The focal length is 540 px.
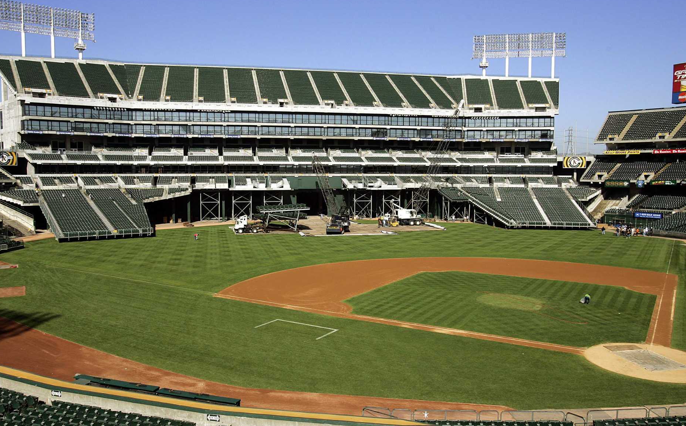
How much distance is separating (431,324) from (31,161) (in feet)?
214

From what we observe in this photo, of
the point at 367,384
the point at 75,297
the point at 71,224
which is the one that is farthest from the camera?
the point at 71,224

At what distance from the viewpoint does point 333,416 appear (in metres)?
19.4

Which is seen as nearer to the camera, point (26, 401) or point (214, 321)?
point (26, 401)

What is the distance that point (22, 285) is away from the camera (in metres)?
39.2

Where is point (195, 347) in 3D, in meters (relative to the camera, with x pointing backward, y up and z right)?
(-27.90, -7.05, -7.74)

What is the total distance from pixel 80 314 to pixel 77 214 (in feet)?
115

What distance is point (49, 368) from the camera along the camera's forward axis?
81.6 feet

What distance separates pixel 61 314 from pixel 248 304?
37.9ft

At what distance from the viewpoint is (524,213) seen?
80204mm

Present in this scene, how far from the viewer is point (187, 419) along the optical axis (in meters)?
18.3

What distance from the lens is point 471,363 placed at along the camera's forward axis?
26.0 meters

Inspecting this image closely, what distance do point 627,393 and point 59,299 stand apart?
34113mm

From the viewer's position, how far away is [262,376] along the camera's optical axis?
79.7 feet

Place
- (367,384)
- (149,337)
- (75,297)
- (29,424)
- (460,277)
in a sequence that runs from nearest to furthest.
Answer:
(29,424), (367,384), (149,337), (75,297), (460,277)

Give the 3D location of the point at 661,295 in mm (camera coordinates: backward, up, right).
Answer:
(-39983, -6076, 23489)

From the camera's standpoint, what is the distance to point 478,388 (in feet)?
76.1

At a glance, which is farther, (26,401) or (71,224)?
(71,224)

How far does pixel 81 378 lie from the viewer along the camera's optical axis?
72.9ft

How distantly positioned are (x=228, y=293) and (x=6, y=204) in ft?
141

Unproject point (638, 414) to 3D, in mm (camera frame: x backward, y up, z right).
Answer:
(-20229, -7562, 11061)

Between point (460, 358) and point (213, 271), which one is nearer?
point (460, 358)

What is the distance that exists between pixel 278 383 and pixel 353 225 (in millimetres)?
56674
